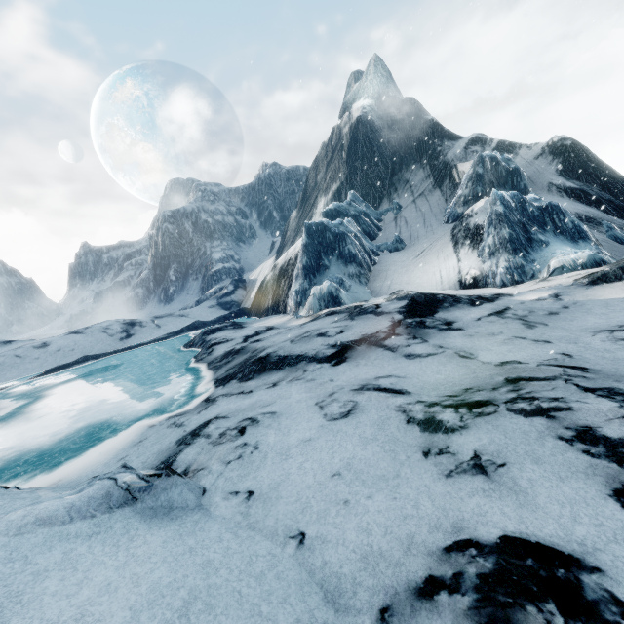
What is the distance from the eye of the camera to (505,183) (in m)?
27.0

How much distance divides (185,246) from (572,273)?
63.4 metres

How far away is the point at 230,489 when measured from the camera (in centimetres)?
468

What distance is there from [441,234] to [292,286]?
43.2 ft

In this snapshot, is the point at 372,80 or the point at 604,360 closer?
the point at 604,360

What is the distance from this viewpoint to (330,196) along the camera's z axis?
40344mm

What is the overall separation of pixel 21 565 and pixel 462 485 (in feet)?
16.3

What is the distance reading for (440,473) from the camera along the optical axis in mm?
4062

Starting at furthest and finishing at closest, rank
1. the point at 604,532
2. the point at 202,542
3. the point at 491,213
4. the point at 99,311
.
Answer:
the point at 99,311 → the point at 491,213 → the point at 202,542 → the point at 604,532

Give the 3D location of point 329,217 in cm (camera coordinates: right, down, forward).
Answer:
(187, -1029, 3412)

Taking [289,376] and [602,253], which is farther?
[602,253]

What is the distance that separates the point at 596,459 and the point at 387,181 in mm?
40658

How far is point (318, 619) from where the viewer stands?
2.58 m

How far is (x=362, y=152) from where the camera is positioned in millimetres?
41688

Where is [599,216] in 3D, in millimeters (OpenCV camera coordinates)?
(21095, -6984, 22922)

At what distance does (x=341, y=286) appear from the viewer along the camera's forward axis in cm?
2352

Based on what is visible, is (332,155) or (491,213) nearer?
(491,213)

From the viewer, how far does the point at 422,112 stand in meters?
42.2

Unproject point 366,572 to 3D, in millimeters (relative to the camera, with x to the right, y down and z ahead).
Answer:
(513, 2474, 2959)

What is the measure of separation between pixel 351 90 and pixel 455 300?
53452 mm

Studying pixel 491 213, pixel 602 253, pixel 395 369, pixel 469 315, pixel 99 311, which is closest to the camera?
pixel 395 369

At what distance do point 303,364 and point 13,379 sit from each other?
2853 centimetres

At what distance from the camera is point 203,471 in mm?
5309
